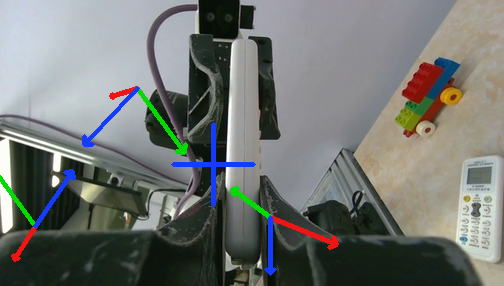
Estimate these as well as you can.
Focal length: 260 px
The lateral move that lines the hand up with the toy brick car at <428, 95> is 12.0 inches right.
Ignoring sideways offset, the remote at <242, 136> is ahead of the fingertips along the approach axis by 0.2 inches.
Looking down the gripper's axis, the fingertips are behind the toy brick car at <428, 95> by 10.3 inches.
